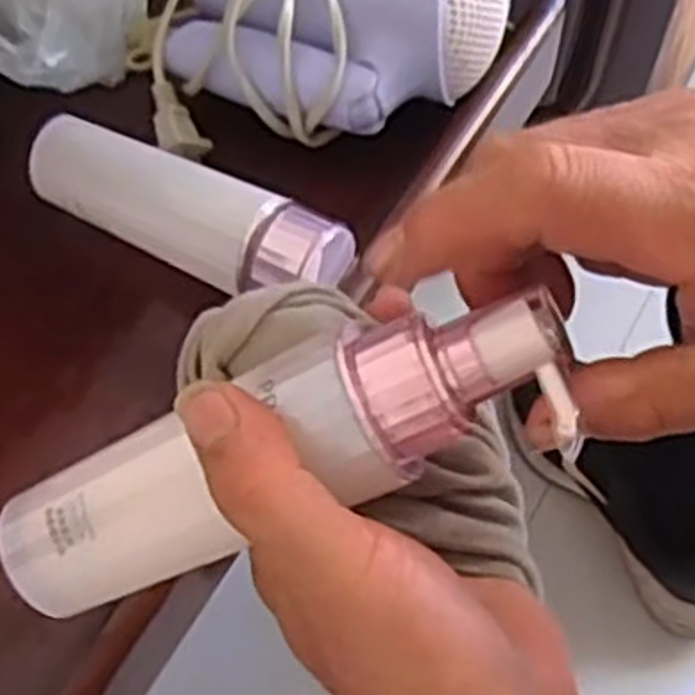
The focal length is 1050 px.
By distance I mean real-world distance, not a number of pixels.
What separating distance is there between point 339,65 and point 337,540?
1.051 ft

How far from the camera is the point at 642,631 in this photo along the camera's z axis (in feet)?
2.843

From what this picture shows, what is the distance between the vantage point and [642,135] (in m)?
0.269

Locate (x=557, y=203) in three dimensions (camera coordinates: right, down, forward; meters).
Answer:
(0.049, -0.033, 0.248)

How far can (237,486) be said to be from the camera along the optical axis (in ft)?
0.854

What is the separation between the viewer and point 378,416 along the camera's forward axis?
0.898 feet

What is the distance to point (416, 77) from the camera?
20.63 inches

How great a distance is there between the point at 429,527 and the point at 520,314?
79 millimetres

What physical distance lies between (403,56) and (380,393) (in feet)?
0.947

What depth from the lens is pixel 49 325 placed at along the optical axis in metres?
0.513

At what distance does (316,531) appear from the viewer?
0.844 feet

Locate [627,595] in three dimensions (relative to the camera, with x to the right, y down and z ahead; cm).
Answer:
(24.3, 21.5, 88.3)

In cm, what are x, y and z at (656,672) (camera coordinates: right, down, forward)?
(25.9, 27.2, 84.7)

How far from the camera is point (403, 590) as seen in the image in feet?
0.844

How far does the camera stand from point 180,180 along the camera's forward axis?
510mm

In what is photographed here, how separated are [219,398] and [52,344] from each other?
262 millimetres
